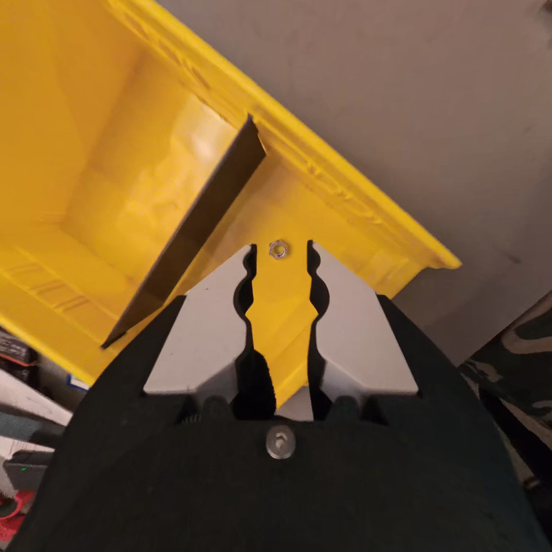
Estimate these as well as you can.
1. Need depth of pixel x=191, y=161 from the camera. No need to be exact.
It's 9 in away.
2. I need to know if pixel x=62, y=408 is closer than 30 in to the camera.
yes
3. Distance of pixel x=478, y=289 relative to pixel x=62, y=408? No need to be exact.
Straight line: 20 in.
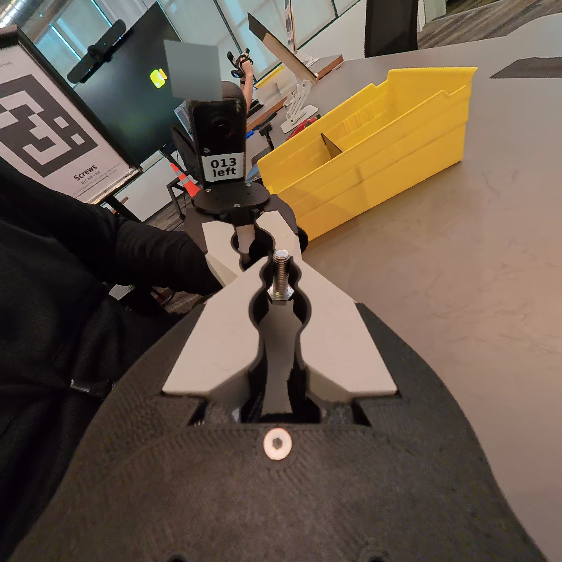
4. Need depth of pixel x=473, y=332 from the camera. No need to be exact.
It's 8 in away.
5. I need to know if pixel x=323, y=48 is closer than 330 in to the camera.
yes
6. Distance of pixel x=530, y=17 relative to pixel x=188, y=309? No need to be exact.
Straight line: 150 in.
